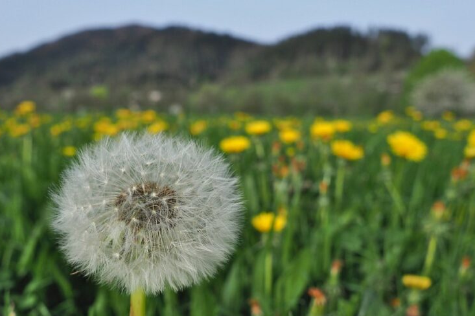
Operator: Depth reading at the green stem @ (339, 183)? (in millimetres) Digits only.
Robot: 632
